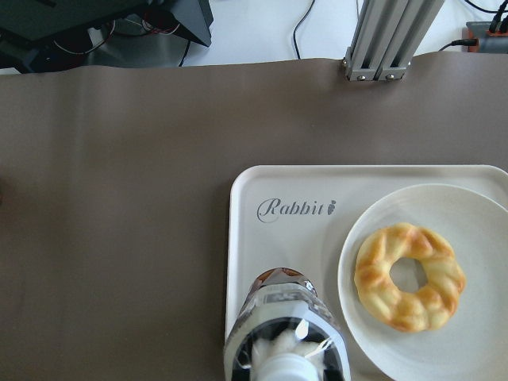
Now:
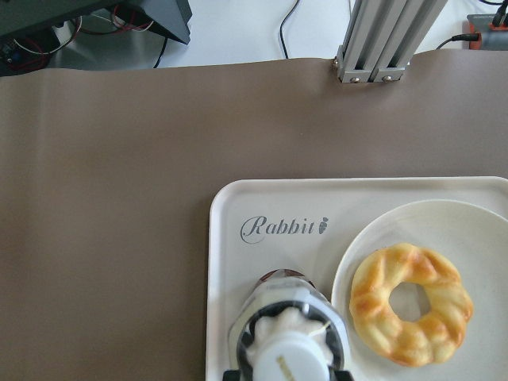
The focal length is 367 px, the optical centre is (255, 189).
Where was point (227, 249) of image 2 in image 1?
[244, 227]
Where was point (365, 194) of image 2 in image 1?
[369, 179]
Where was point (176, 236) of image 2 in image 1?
[199, 215]
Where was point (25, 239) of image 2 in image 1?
[64, 216]
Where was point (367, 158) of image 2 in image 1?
[371, 148]
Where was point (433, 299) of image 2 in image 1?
[429, 272]
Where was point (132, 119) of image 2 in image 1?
[161, 111]
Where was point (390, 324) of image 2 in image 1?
[390, 293]
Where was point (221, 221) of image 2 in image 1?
[240, 203]
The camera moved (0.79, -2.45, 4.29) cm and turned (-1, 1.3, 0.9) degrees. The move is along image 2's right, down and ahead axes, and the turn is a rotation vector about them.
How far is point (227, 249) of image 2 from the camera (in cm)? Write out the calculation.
Match in image 1: (244, 227)
Lens distortion: small
Without the rotation = (244, 227) rotated by (1, -1.3, -0.9) degrees = (236, 221)
Parallax in y = 221 - 249 = -28 px
Pixels from centre = 221 - 189 = 32 px
Depth = (focal length * move down - pixels from centre * move ahead) / parallax = (367 * (-2.45) - 32 * 4.29) / (-28) = (-899.15 - 137.28) / (-28) = -1036.43 / (-28) = 37.0 cm
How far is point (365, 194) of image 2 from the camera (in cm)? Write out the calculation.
Match in image 1: (369, 179)
Lens distortion: small
Without the rotation = (369, 179) rotated by (1, -1.3, -0.9) degrees = (360, 171)
Parallax in y = 171 - 194 = -23 px
Pixels from centre = 171 - 189 = -18 px
Depth = (focal length * move down - pixels from centre * move ahead) / parallax = (367 * (-2.45) - (-18) * 4.29) / (-23) = (-899.15 - (-77.22)) / (-23) = -821.93 / (-23) = 35.7 cm
